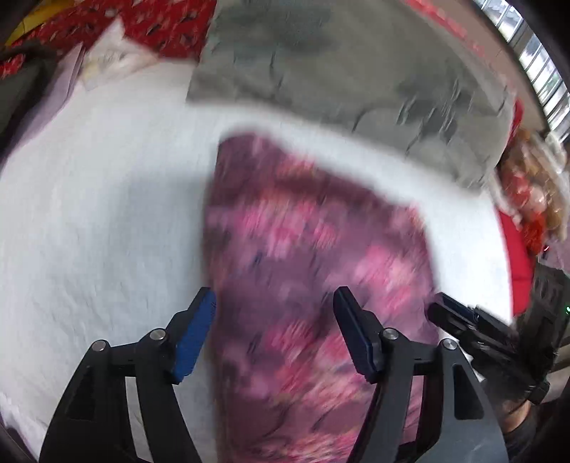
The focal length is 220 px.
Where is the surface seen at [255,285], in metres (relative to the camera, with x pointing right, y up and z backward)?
(-0.013, -0.029, -0.123)

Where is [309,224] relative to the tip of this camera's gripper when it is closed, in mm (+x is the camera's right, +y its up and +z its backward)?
(20, 41, -12)

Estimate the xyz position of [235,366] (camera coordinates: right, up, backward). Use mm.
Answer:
(-24, -73, -105)

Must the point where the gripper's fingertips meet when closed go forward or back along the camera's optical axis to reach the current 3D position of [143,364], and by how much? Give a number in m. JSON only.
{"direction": "back", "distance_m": 0.077}

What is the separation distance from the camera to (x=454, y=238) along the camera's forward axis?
272 millimetres

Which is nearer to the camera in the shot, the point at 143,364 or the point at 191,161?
the point at 143,364

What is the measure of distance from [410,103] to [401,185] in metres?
0.129

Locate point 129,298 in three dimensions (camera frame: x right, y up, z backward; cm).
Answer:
(-11.1, -4.7, -13.1)

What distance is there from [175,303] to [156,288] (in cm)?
1.8

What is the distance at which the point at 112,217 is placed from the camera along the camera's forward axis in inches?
5.86

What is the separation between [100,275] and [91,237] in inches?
1.40

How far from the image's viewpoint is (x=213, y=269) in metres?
0.126

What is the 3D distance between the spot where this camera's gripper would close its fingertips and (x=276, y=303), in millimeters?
11

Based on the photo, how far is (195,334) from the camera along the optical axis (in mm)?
82

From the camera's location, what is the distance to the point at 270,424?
9.2 cm

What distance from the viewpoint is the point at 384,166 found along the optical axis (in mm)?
275

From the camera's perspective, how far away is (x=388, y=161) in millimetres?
282

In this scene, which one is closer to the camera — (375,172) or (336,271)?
(336,271)

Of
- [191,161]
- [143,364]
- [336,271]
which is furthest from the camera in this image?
[191,161]

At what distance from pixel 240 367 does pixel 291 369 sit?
1.15 inches

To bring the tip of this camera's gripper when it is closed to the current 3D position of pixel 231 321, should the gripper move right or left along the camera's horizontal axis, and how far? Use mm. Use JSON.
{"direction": "left", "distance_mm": 26}

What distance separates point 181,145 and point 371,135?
9.77 inches

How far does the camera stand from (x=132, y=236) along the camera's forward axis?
0.491ft

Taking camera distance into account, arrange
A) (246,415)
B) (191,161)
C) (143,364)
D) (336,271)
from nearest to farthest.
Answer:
1. (143,364)
2. (246,415)
3. (336,271)
4. (191,161)

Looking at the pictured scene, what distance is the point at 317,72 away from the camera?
0.713 feet

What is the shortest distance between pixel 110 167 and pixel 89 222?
63 millimetres

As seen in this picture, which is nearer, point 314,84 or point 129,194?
point 129,194
